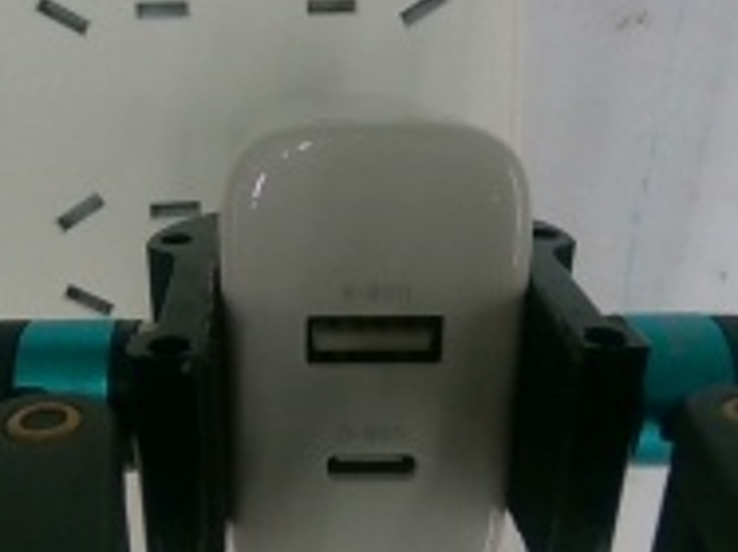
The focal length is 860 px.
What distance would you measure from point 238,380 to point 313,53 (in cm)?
6.0

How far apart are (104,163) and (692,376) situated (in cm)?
8.7

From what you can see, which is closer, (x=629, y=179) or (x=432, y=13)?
(x=432, y=13)

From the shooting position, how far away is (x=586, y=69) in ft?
0.579

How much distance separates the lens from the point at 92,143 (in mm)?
127

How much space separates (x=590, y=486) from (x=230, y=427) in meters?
0.039

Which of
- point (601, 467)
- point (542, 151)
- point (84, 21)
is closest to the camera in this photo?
point (601, 467)

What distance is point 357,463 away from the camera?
96 mm

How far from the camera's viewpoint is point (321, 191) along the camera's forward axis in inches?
3.56

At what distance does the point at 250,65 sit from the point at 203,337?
62 mm

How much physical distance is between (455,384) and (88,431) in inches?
1.65

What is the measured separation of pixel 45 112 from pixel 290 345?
60 millimetres

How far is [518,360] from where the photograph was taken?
0.319ft

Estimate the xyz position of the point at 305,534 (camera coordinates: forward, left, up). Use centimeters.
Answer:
(9.8, 0.7, -3.0)

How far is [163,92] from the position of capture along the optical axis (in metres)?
0.128

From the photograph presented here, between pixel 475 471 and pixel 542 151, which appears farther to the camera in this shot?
pixel 542 151

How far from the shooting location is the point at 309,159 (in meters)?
0.090

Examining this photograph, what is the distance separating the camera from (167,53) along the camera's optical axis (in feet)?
0.419

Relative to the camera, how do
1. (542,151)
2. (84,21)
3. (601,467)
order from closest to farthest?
(601,467), (84,21), (542,151)

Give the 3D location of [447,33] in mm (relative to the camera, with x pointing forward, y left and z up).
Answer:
(138, -12, 37)

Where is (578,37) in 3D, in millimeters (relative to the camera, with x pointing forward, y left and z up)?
(175, -40, 46)

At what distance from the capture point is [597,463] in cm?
8.6
